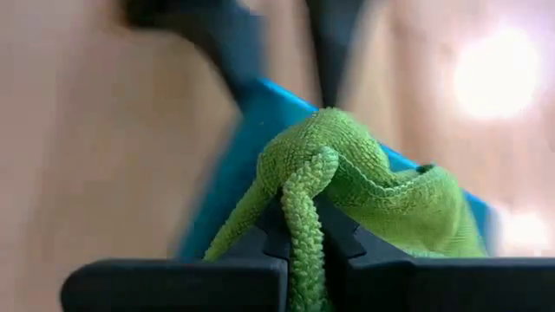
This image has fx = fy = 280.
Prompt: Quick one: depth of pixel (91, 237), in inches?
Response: 6.4 in

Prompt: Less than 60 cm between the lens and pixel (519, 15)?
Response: yep

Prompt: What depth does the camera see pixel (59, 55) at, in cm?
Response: 18.9 cm

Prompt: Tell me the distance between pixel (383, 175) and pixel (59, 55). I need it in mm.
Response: 218 mm

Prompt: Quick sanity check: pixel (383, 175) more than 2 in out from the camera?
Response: yep

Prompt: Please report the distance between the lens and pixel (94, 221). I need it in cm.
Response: 16.4 cm

